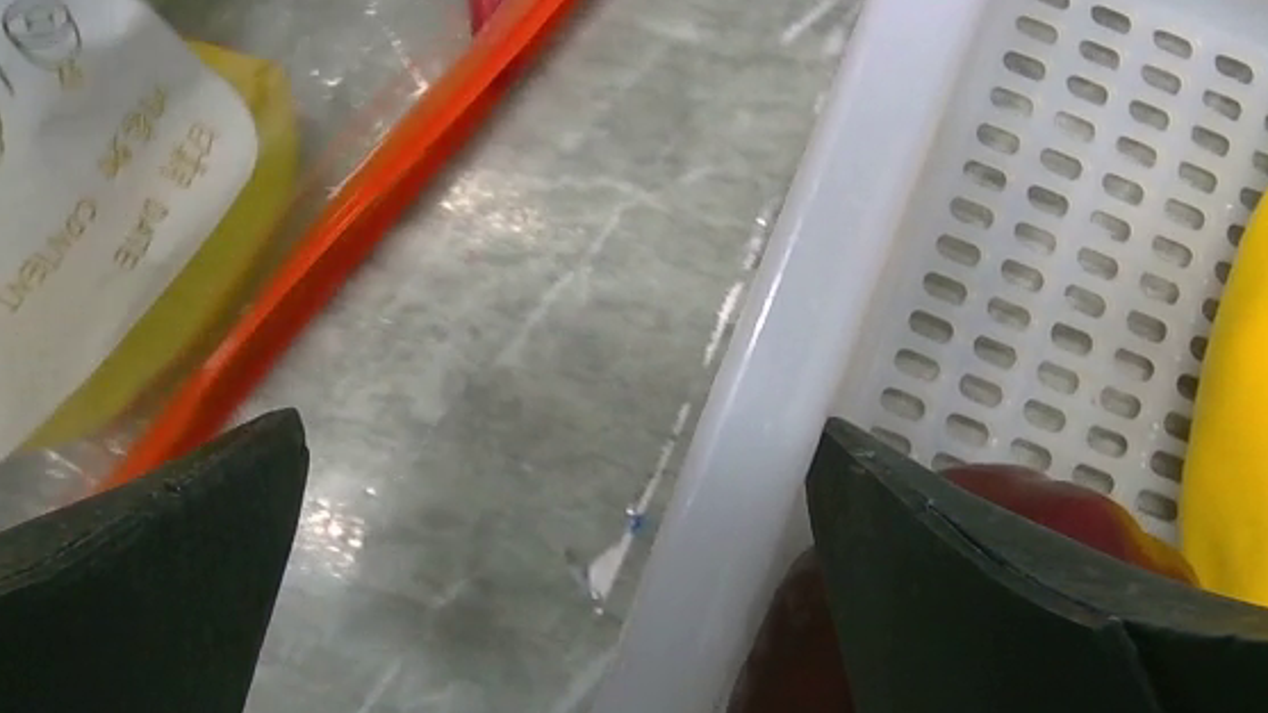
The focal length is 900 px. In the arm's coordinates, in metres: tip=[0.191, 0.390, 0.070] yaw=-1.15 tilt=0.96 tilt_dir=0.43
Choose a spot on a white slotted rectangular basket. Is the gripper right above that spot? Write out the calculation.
White slotted rectangular basket: at (1052, 140)
Where the gripper would land: (564, 430)
Error right in the picture ≈ 0.115 m
Error up in the picture ≈ 0.068 m
Picture right, in the arm's axes = (cos(yaw), sin(yaw)) = (cos(-1.15), sin(-1.15)) = (0.408, -0.913)
Picture up, in the arm's axes = (-sin(yaw), cos(yaw)) = (0.913, 0.408)
Move = error right × picture right + error up × picture up = 0.115 × (0.408, -0.913) + 0.068 × (0.913, 0.408) = (0.109, -0.077) m
Goal = tip + move = (0.191, 0.390) + (0.109, -0.077) = (0.300, 0.313) m
Length of the move = √(0.109² + (-0.077)²) = 0.133 m
Lined up (within 0.02 m)? 0.133 ≥ 0.02, so no
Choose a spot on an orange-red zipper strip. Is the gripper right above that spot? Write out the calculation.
Orange-red zipper strip: at (374, 197)
Where the gripper would land: (564, 430)
Error right in the picture ≈ -0.044 m
Error up in the picture ≈ 0.054 m
Picture right, in the arm's axes = (cos(yaw), sin(yaw)) = (cos(-1.15), sin(-1.15)) = (0.408, -0.913)
Picture up, in the arm's axes = (-sin(yaw), cos(yaw)) = (0.913, 0.408)
Move = error right × picture right + error up × picture up = -0.044 × (0.408, -0.913) + 0.054 × (0.913, 0.408) = (0.031, 0.062) m
Goal = tip + move = (0.191, 0.390) + (0.031, 0.062) = (0.222, 0.452) m
Length of the move = √(0.031² + 0.062²) = 0.069 m
Lined up (within 0.02 m)? 0.069 ≥ 0.02, so no
